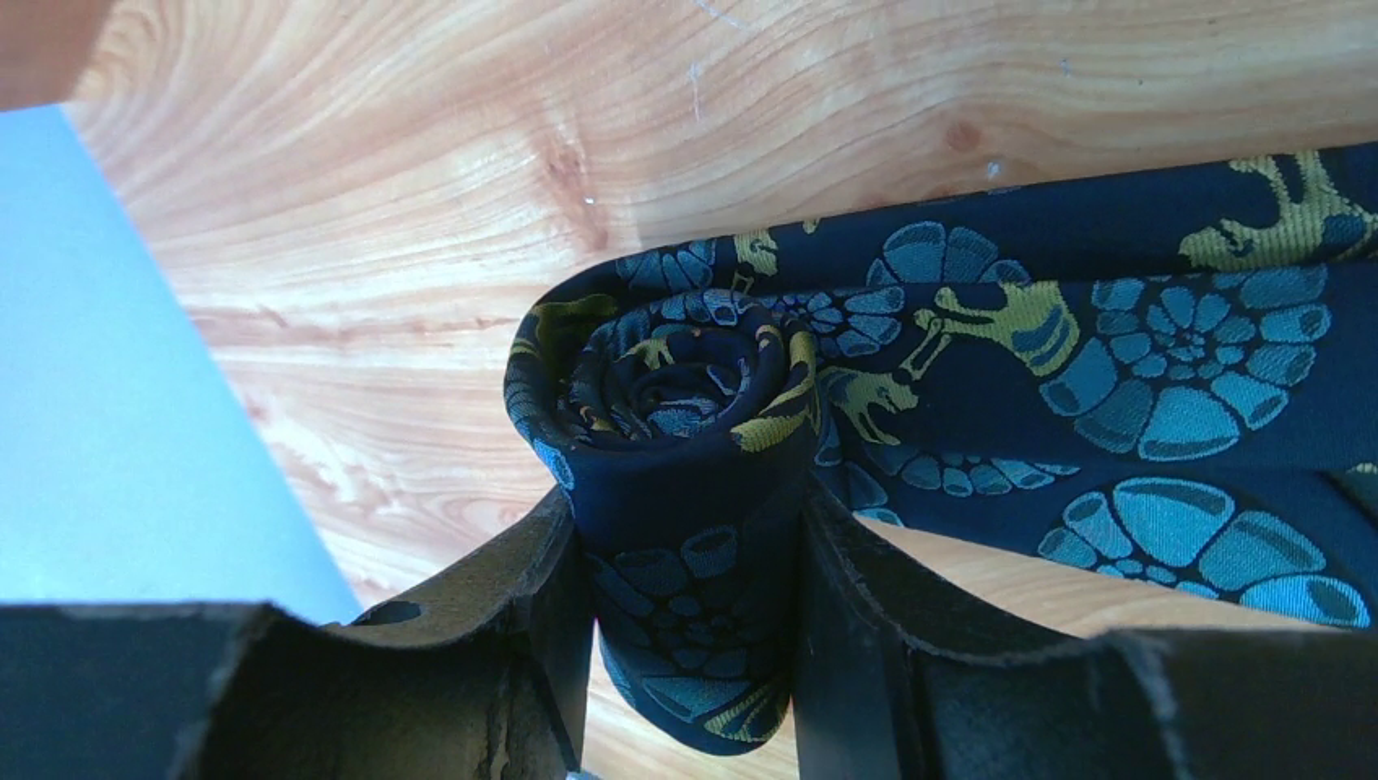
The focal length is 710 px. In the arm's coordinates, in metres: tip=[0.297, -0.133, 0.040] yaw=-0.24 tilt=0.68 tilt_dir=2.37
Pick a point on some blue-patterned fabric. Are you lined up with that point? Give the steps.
Blue-patterned fabric: at (1055, 364)
Spot straight below the gripper: (763, 417)
Offset right in the picture ≈ 0.058 m
Offset up in the picture ≈ 0.041 m
Picture right, in the arm's axes = (cos(yaw), sin(yaw)) = (cos(-0.24), sin(-0.24)) = (0.971, -0.238)
Picture up, in the arm's axes = (-sin(yaw), cos(yaw)) = (0.238, 0.971)
Move = offset right · picture right + offset up · picture up = 0.058 · (0.971, -0.238) + 0.041 · (0.238, 0.971) = (0.066, 0.026) m
Target = tip + move = (0.297, -0.133) + (0.066, 0.026) = (0.363, -0.107) m
Length of the move = √(0.066² + 0.026²) = 0.071 m
Lined up (within 0.02 m)? 0.071 ≥ 0.02, so no
